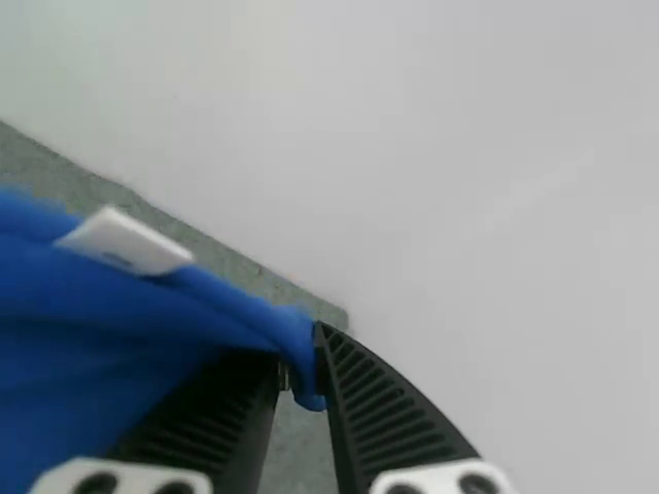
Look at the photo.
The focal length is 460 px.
### how far is it pixel (440, 239) to pixel (574, 401)
a. 0.14 m b. 0.28 m c. 0.07 m
b.

### What is the distance between pixel (53, 31) and pixel (381, 206), measured point to point?
a. 0.41 m b. 0.75 m c. 1.37 m d. 0.23 m
a.

### please estimate depth for pixel (381, 206)
a. 1.18 m b. 0.64 m
b.

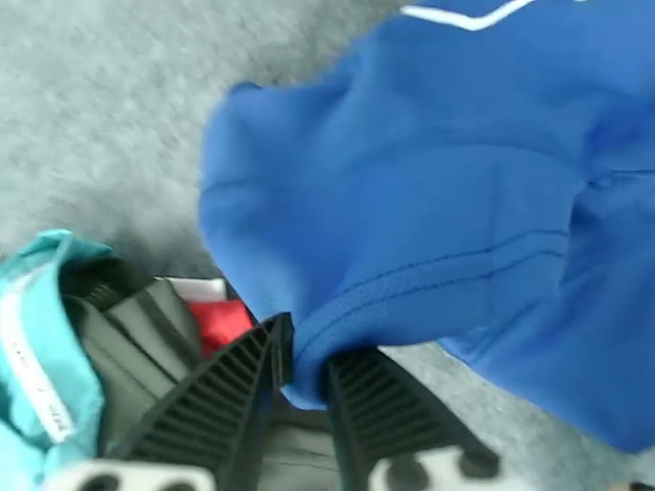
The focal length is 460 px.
### how far is it pixel (134, 331) to pixel (530, 406)
a. 0.21 m b. 0.14 m
a.

### What is the distance between pixel (94, 79) and pixel (64, 336), measured point to point?
a. 0.15 m b. 0.09 m c. 0.06 m
a.

### please estimate depth for pixel (175, 23)
a. 0.12 m b. 0.25 m
b.

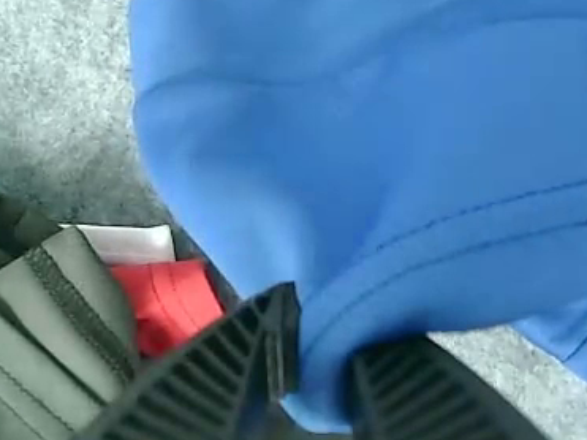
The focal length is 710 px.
### how far is it pixel (78, 114) to pixel (141, 168)
A rough figure will do.
0.03 m.

### What is the distance between pixel (225, 369) and pixel (105, 269), measured point to point?
a. 0.13 m b. 0.06 m
a.

### please estimate depth for pixel (402, 336)
a. 0.11 m b. 0.07 m
a.

